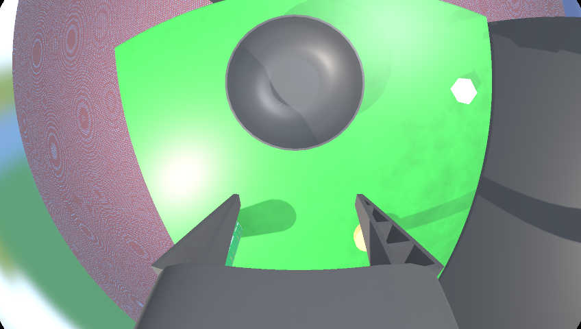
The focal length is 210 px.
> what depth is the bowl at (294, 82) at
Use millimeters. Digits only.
293
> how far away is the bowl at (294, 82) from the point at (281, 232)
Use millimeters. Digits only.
287
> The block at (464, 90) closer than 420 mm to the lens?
yes
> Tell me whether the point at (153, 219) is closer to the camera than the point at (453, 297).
no
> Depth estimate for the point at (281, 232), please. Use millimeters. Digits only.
408
